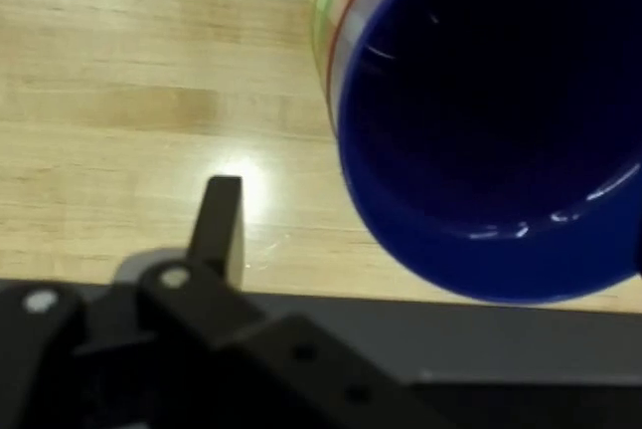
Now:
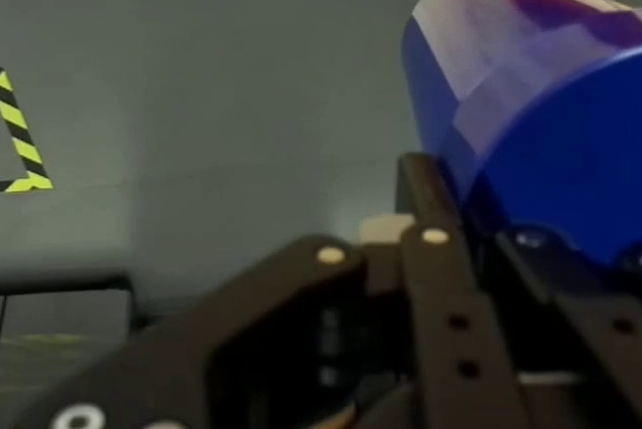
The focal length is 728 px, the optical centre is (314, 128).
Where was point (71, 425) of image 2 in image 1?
on the gripper
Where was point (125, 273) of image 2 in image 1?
out of view
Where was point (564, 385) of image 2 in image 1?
on the gripper
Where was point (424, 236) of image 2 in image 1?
on the gripper
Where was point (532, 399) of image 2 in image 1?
on the gripper
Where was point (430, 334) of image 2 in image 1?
on the gripper
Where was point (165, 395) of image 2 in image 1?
on the gripper
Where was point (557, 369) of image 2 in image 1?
on the gripper
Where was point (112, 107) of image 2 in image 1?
hidden
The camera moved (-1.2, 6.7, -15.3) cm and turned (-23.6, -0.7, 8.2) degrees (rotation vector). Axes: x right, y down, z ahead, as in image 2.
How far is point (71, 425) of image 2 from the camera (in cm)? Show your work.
Match in image 1: it moves with the camera, so can't triangulate
Estimated depth ≈ 8.5 cm
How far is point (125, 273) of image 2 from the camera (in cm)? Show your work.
Match in image 1: out of view, so can't triangulate
Estimated depth ≈ 229.4 cm
